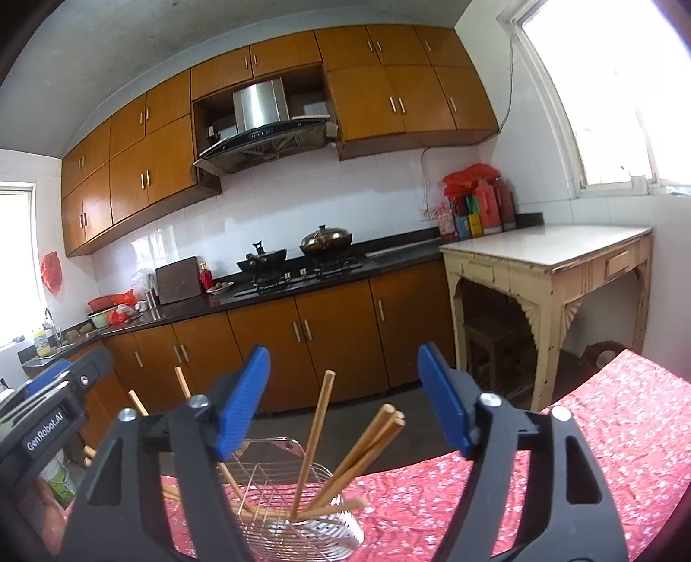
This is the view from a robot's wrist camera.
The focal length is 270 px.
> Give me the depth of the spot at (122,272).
approx. 1.72 meters
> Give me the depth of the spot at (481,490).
approx. 0.04 meters
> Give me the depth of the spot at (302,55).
approx. 1.21 meters
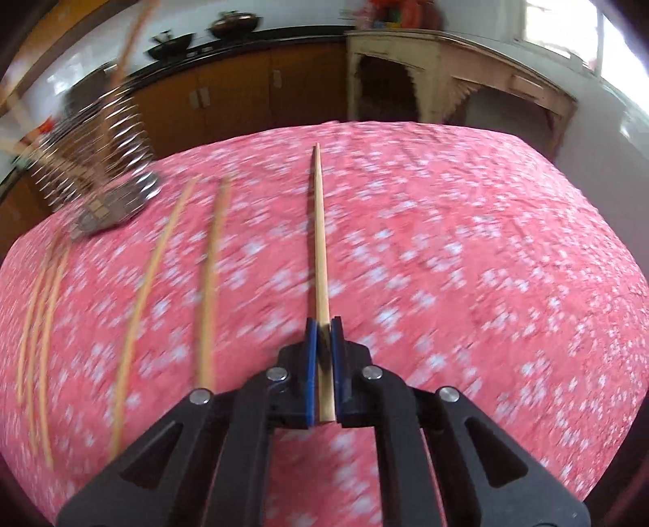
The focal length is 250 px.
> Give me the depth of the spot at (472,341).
approx. 0.12 meters
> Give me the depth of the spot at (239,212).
approx. 0.19 meters
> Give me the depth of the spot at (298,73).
approx. 0.96 meters
